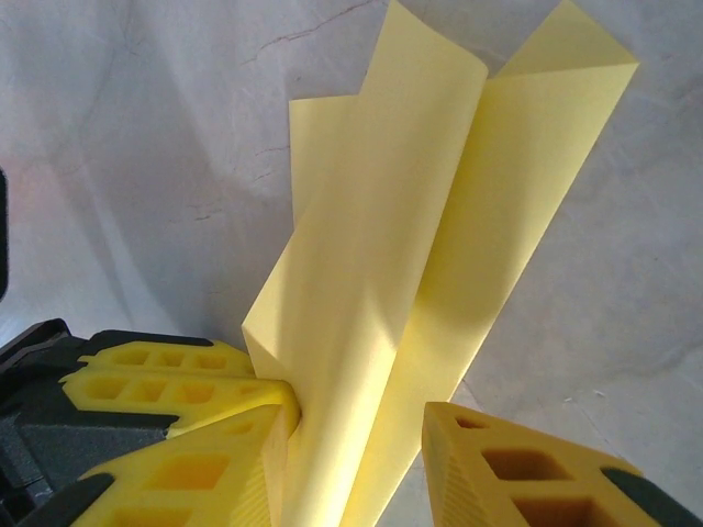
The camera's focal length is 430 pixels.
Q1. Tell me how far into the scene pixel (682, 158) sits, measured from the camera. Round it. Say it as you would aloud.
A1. Seven centimetres

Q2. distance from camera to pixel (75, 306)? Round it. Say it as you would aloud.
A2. Twenty-five centimetres

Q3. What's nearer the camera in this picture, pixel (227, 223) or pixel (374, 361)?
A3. Pixel (374, 361)

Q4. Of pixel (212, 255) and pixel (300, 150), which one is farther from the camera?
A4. Pixel (212, 255)

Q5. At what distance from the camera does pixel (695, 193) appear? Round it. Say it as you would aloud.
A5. Seven centimetres

